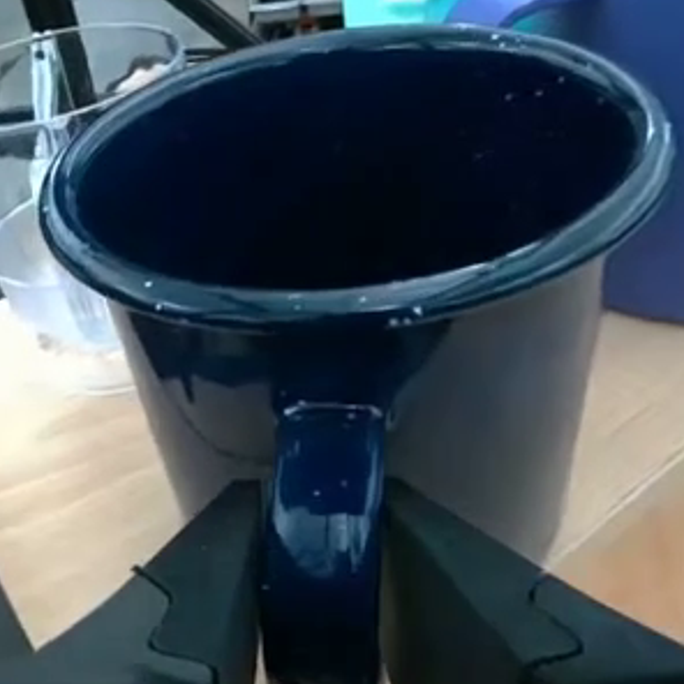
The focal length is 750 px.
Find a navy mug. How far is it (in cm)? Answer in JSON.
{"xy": [340, 213], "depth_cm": 17.0}
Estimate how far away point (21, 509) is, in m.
0.195
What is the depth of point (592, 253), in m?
0.089
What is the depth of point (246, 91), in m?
0.156
